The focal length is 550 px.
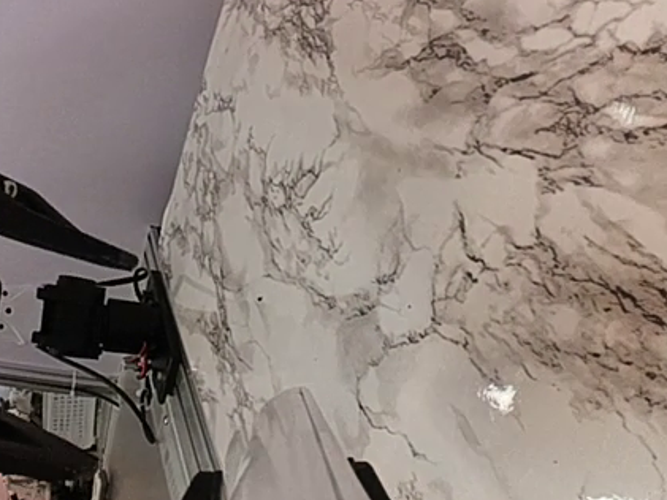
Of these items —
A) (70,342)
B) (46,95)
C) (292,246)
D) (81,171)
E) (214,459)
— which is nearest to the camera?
(292,246)

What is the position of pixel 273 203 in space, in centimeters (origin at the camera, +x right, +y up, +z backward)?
(-4.1, 3.2, -37.0)

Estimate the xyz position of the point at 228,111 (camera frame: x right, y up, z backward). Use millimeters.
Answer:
(-100, 134, -508)

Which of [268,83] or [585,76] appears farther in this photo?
[268,83]

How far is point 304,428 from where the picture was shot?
0.331ft

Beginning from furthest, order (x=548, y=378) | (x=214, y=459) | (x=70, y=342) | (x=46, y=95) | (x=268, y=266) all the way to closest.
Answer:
(x=46, y=95) → (x=70, y=342) → (x=214, y=459) → (x=268, y=266) → (x=548, y=378)

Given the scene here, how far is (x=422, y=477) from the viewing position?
7.85 inches

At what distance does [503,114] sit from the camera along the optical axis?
0.192 m

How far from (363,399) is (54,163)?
0.605 meters

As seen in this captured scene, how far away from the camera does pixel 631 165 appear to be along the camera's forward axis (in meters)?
0.142

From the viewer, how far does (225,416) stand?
0.390m

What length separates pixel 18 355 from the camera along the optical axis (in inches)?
30.41

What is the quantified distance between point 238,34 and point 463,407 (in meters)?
0.459

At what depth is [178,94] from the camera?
0.684 metres

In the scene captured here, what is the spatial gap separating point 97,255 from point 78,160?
618 mm

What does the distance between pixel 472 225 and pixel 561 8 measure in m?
0.085

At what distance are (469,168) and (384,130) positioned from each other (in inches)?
2.66

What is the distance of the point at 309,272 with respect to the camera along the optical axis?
1.016ft

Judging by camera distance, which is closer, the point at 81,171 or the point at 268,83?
the point at 268,83

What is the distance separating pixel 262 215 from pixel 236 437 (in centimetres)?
15.9

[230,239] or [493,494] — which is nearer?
[493,494]

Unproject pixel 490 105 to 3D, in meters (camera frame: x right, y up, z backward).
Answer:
(0.061, 0.054, -0.198)

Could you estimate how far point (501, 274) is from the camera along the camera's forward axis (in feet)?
0.600
